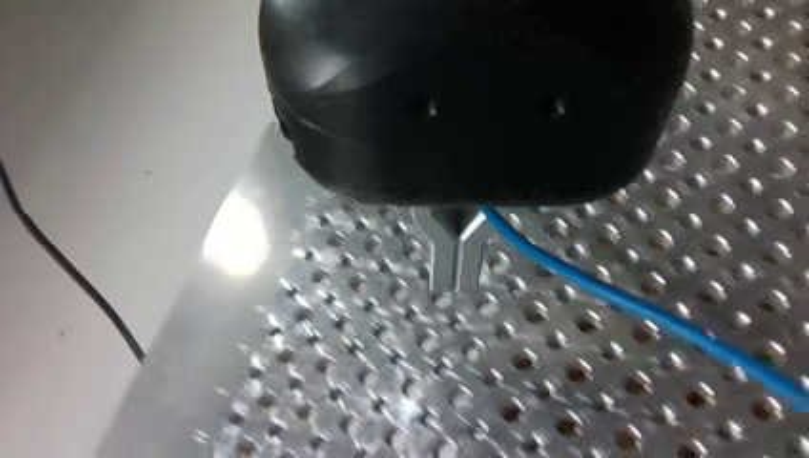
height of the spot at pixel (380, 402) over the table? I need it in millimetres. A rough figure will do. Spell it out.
zero millimetres

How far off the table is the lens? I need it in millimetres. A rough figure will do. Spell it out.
two hundred nineteen millimetres

